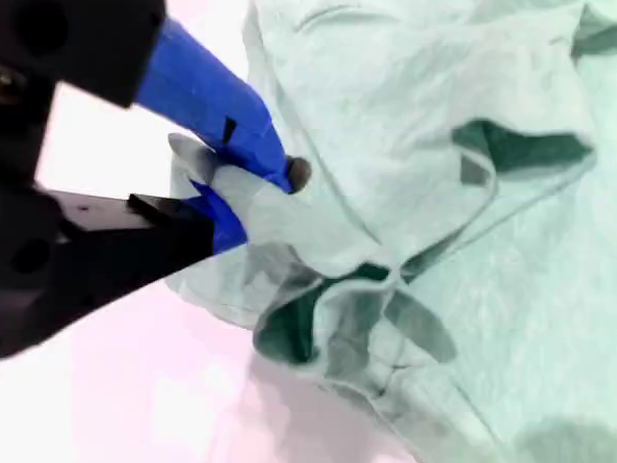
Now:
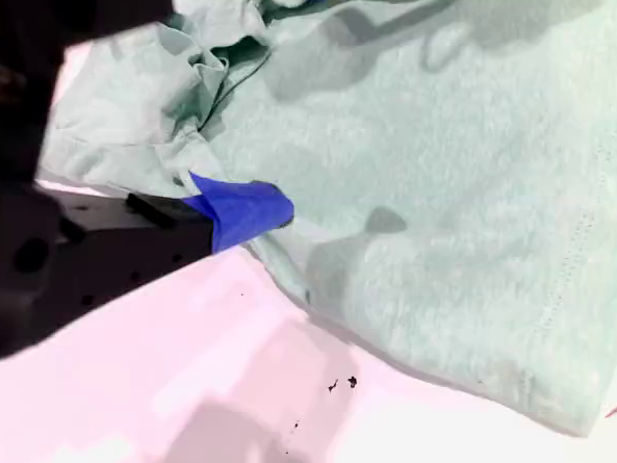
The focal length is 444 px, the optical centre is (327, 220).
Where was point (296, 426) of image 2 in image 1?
out of view
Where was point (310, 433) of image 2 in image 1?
out of view
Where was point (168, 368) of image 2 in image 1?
out of view
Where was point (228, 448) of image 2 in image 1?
out of view
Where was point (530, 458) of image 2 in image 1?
out of view
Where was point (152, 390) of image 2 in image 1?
out of view
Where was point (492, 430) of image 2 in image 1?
out of view
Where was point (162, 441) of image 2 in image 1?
out of view
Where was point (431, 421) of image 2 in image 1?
out of view
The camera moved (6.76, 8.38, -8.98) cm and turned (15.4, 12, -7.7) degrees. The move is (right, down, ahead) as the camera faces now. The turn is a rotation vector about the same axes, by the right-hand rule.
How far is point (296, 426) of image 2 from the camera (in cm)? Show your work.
In image 1: out of view, so can't triangulate
Depth ~ 12.1 cm
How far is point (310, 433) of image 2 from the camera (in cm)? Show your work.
In image 1: out of view, so can't triangulate
Depth ~ 11.9 cm
